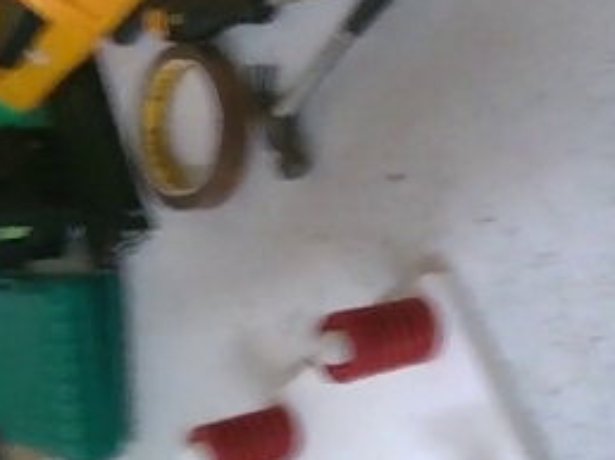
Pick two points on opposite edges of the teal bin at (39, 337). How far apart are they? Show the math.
True size ~ 11.6 cm
Edges: (39, 275), (39, 451)
Size in pixels = 451 - 275 = 176 px
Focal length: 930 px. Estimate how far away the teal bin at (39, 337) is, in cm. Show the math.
Distance from the camera = focal length * true size / size in pixels = 930 * 11.6 / 176 = 61.3 cm
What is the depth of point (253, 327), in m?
0.522
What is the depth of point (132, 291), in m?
0.612
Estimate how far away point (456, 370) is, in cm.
41.5
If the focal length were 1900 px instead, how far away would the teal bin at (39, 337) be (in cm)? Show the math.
Distance from the camera = focal length * true size / size in pixels = 1900 * 11.6 / 176 = 125.2 cm
